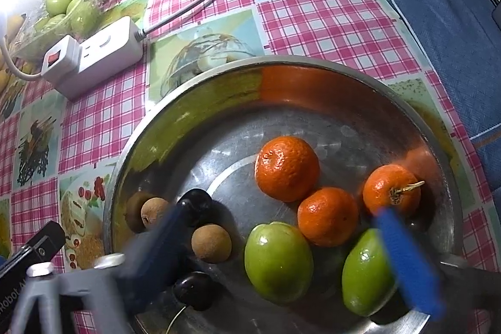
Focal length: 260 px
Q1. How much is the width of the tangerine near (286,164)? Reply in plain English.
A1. Around 3.9 cm, I'd say.

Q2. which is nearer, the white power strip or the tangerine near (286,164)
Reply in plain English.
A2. The tangerine, it seems.

